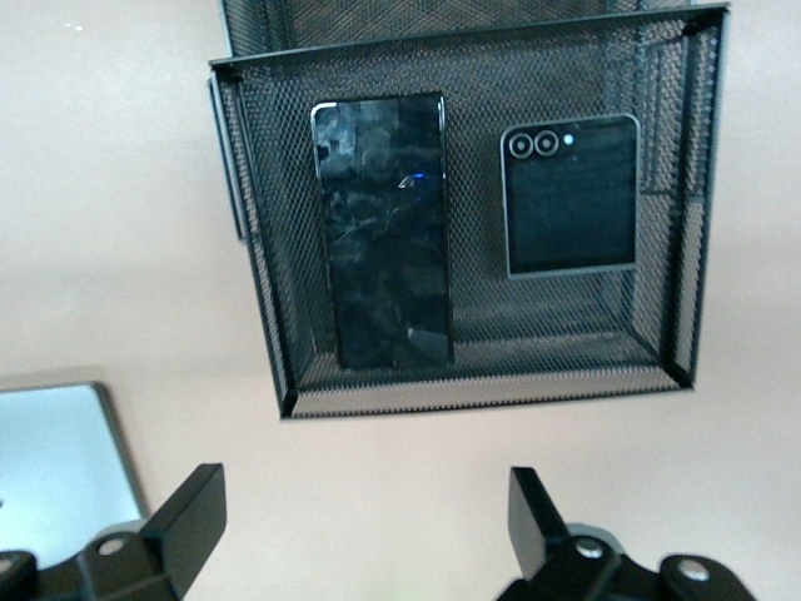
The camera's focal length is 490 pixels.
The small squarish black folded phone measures 0.07 meters across.
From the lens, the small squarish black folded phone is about 0.26 meters away.
